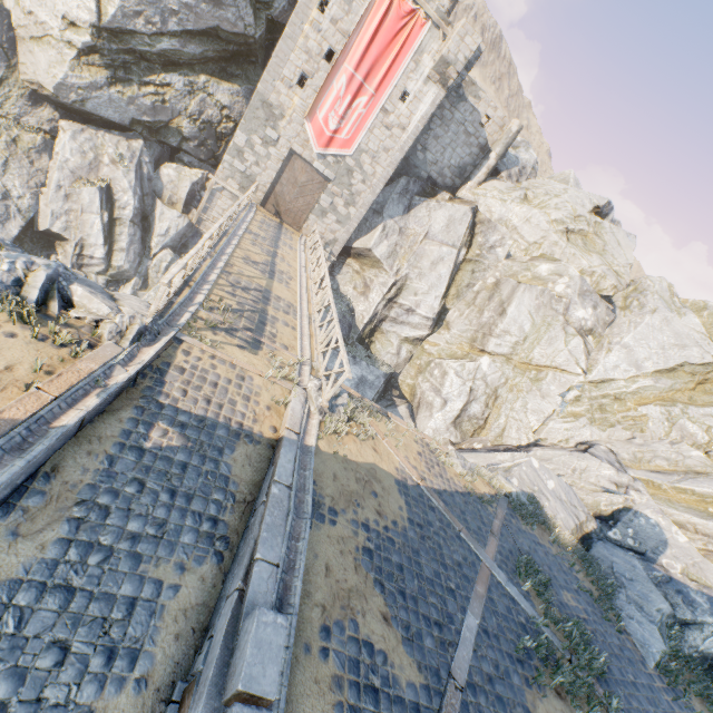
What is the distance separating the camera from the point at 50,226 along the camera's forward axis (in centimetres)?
1903

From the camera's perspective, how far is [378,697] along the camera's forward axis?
464 cm

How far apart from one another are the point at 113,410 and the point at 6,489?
1.95m

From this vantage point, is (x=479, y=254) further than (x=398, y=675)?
Yes

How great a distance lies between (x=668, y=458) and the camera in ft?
56.1

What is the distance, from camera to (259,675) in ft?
11.7

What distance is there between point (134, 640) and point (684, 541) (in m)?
17.7

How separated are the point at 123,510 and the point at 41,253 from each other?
21.6 meters

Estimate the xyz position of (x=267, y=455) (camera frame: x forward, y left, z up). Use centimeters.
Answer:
(723, 180, -200)

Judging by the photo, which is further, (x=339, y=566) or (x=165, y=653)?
(x=339, y=566)

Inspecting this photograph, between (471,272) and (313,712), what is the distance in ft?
84.7

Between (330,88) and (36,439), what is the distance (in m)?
23.0

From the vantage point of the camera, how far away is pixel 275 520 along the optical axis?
5.58 metres

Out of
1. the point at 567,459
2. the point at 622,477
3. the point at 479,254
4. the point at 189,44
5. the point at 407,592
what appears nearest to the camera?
the point at 407,592

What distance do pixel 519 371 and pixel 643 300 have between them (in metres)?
9.01

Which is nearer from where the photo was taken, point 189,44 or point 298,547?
point 298,547

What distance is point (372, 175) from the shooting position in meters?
23.1

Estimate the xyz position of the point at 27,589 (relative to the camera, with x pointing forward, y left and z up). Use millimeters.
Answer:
(4051, 3741, -2652)

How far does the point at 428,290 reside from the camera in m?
25.4

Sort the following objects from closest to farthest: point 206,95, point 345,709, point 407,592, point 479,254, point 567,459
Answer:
point 345,709, point 407,592, point 567,459, point 206,95, point 479,254

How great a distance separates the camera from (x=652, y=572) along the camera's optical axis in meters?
12.2

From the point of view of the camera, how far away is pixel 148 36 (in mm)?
18188

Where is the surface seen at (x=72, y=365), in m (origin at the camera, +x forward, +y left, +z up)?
(5.49, 4.36, -0.15)
